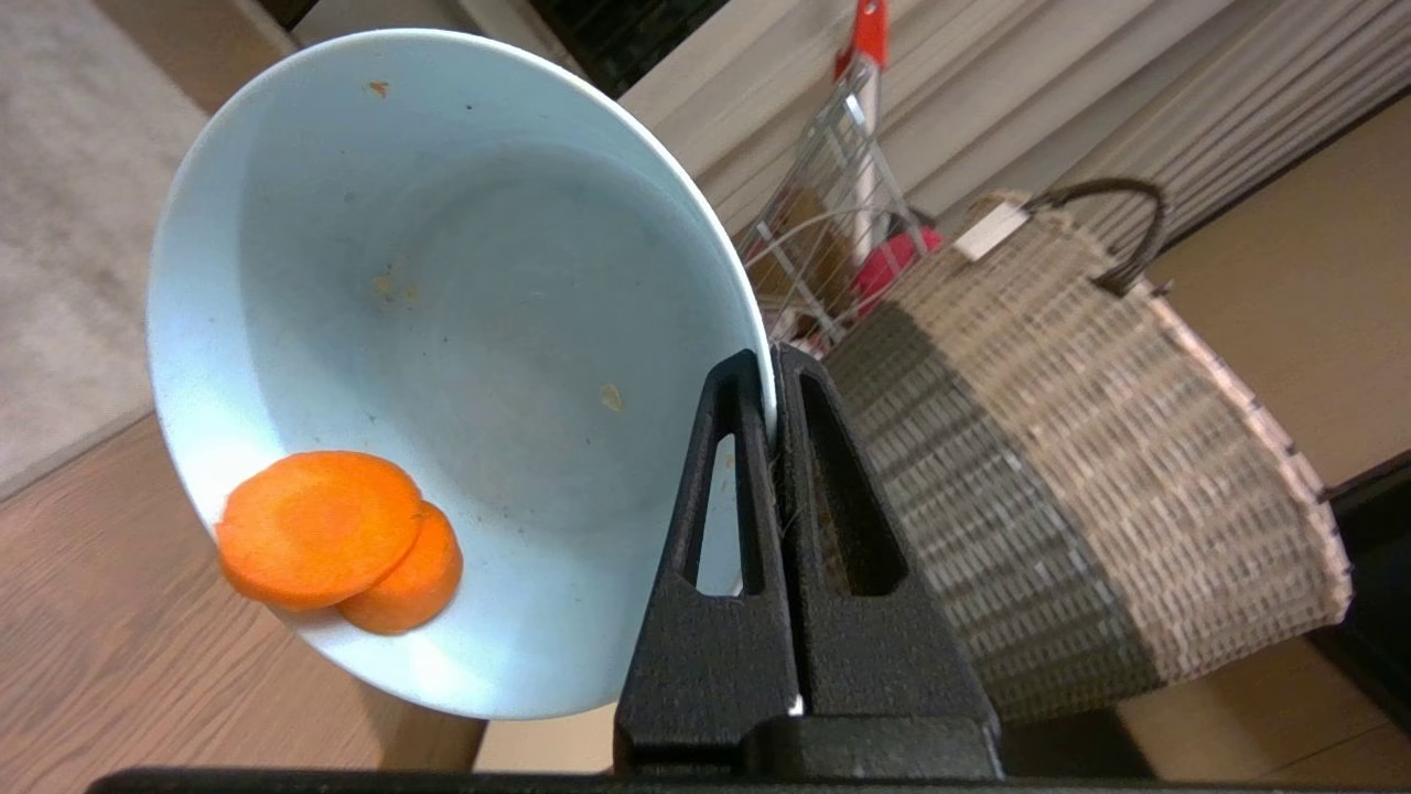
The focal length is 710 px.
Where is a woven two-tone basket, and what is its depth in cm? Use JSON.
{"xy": [1081, 464], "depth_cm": 49.2}
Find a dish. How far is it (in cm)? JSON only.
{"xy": [440, 332], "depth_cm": 26.6}
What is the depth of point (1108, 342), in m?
0.49
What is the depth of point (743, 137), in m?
1.51
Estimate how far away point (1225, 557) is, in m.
0.47
